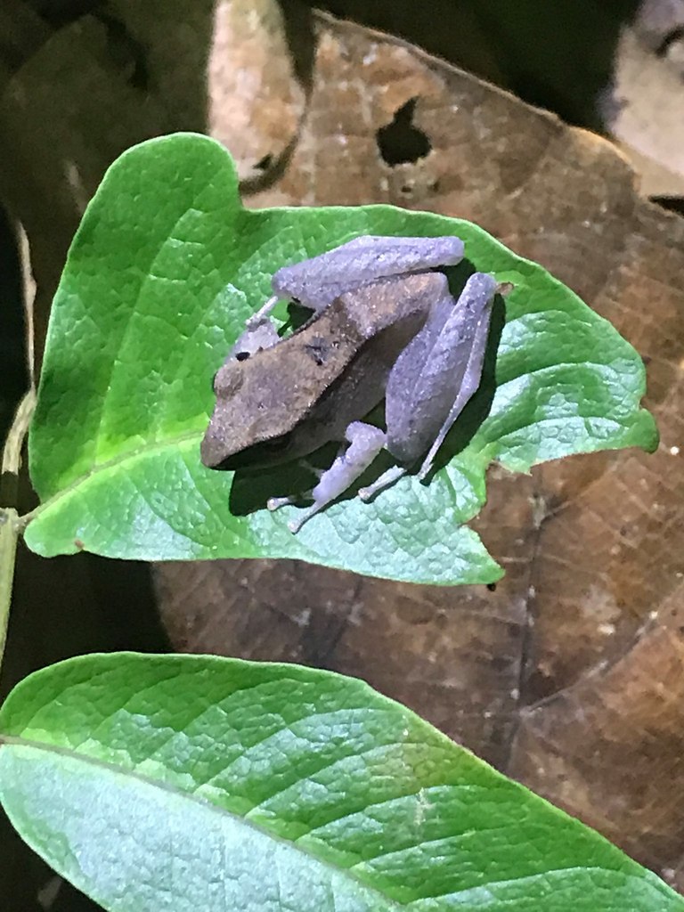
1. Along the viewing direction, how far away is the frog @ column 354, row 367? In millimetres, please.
161
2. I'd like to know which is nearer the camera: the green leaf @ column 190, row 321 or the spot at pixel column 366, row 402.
green leaf @ column 190, row 321
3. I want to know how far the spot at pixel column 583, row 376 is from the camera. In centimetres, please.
13.9
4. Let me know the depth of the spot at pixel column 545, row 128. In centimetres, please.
17.4
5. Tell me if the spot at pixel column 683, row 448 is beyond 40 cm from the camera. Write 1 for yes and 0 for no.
0
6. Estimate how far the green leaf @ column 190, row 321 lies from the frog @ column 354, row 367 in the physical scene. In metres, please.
0.026
